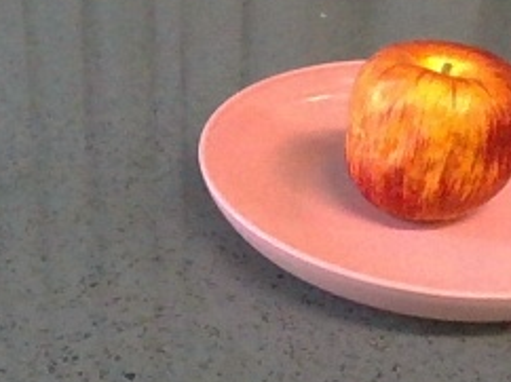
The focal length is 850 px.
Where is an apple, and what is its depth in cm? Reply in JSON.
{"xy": [438, 123], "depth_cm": 30.3}
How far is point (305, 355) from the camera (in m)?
0.279
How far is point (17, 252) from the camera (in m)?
0.330
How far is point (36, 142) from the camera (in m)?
0.413
